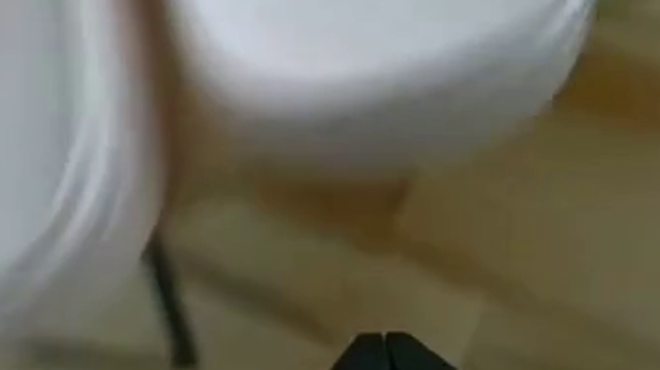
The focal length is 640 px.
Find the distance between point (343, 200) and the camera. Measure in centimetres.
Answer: About 29.7 cm
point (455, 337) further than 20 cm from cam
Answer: Yes
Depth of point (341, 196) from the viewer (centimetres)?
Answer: About 29.8 cm
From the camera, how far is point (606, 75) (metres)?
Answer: About 0.280 m
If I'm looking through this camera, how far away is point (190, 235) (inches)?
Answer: About 12.4 in
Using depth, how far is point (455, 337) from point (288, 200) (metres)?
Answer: About 0.101 m
